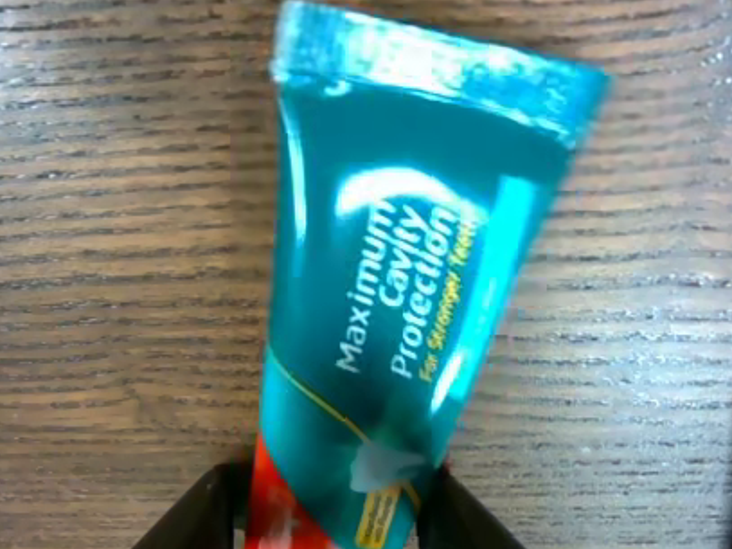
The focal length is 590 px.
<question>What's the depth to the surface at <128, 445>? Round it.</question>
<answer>9 centimeters</answer>
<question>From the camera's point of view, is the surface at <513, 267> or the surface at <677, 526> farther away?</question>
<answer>the surface at <677, 526></answer>
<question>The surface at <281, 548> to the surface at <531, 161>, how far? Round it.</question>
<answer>6 centimeters</answer>
